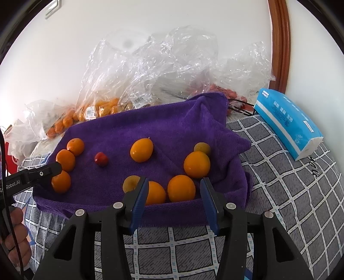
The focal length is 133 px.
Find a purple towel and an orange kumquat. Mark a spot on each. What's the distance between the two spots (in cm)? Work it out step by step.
Purple towel: at (120, 131), depth ≈ 26.1 cm
Orange kumquat: at (142, 150), depth ≈ 18.6 cm
Difference across the image ≈ 7.6 cm
Depth difference = 26.1 - 18.6 = 7.5 cm
Straight-line distance = √(difference across the image² + depth difference²) = √(7.6² + 7.5²) = 10.7 cm
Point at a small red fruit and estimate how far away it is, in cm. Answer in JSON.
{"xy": [101, 159], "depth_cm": 19.0}
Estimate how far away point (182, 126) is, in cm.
24.8
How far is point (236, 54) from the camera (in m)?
0.32
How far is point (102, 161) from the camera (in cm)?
19.1
